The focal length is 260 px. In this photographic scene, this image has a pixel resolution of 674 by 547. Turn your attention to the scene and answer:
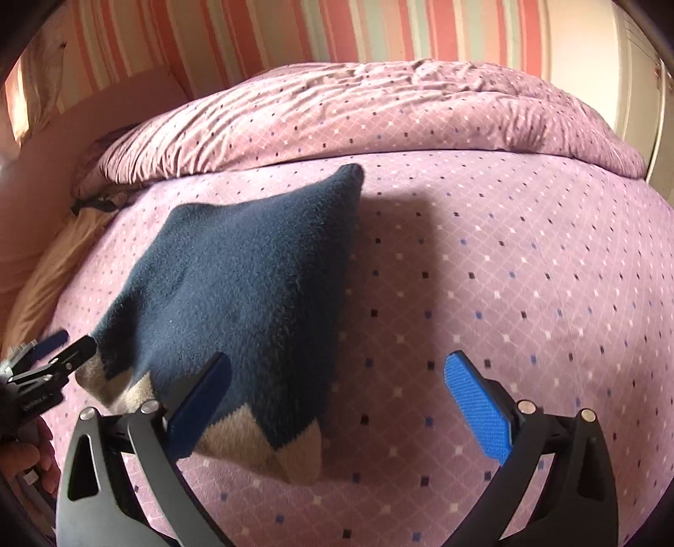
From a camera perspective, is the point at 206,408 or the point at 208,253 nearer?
the point at 206,408

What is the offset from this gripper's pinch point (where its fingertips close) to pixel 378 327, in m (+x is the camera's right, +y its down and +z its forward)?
(0.036, 0.010, 0.105)

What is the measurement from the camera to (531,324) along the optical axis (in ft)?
0.669

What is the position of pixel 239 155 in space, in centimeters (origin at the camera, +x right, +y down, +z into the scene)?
(-21.6, -26.5, 50.0)

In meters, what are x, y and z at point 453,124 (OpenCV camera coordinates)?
(0.223, -0.294, 0.404)

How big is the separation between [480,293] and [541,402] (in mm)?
128

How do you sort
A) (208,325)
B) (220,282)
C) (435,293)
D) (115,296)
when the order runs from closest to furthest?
(208,325) → (220,282) → (435,293) → (115,296)

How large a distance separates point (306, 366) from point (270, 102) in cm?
55.9

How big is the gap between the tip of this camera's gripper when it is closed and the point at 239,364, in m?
0.069

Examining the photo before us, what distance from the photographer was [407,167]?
1.362ft

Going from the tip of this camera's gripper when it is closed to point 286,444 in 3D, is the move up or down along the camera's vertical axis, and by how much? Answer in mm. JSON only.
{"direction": "down", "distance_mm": 65}

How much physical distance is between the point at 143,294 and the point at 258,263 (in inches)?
5.20

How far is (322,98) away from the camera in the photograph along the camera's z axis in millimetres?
454

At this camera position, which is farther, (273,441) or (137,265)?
(137,265)

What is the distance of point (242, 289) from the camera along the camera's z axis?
18.3 centimetres

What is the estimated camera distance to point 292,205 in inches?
9.41

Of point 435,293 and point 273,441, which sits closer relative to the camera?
point 273,441

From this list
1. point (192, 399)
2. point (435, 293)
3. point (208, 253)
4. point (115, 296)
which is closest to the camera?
point (192, 399)

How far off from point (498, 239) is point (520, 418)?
27.7 centimetres

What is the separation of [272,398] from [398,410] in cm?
10.2

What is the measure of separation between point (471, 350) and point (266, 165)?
0.520m

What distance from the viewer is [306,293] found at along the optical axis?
0.184 metres

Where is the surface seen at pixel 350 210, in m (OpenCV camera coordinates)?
(0.013, -0.067, 0.258)

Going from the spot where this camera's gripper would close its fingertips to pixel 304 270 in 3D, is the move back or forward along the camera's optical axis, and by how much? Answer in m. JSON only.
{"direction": "forward", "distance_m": 0.062}

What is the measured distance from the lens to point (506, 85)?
0.450m

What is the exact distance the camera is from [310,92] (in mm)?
468

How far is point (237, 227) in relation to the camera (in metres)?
0.236
